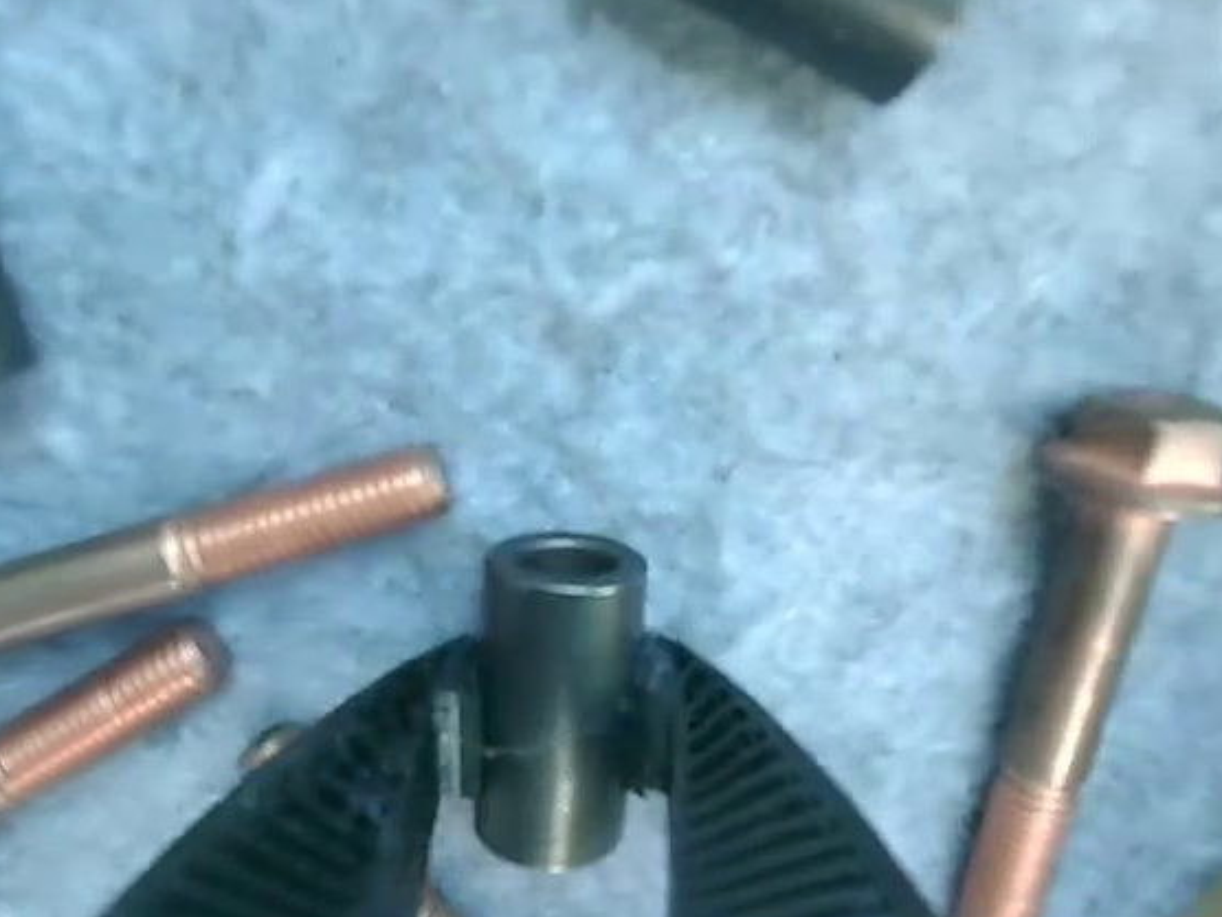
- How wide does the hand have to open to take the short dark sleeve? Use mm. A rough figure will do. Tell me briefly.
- About 16 millimeters.
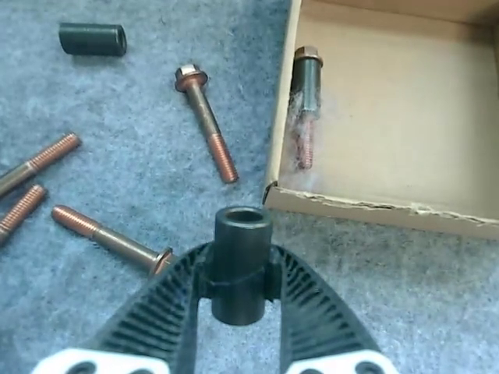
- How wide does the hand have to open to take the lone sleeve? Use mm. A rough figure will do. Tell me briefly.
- About 18 millimeters.
